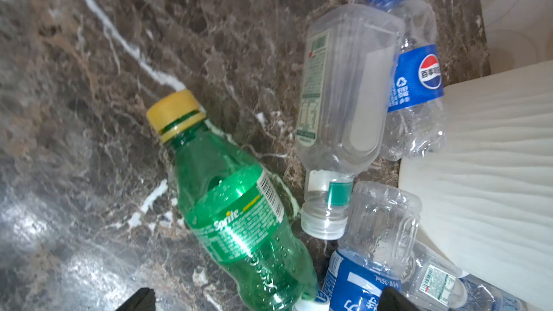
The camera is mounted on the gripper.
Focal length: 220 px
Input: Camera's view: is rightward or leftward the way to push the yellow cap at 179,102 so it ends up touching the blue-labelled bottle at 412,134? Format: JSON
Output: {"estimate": "rightward"}
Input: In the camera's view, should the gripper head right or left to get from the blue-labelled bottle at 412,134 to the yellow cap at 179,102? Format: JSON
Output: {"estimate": "left"}
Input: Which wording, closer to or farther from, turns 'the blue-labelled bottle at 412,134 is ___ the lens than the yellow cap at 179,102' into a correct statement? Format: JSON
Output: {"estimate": "farther from"}
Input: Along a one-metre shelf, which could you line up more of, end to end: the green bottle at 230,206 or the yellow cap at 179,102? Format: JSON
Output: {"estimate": "the yellow cap"}
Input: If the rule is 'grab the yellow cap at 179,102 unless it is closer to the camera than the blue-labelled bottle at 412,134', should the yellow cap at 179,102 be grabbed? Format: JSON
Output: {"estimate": "no"}
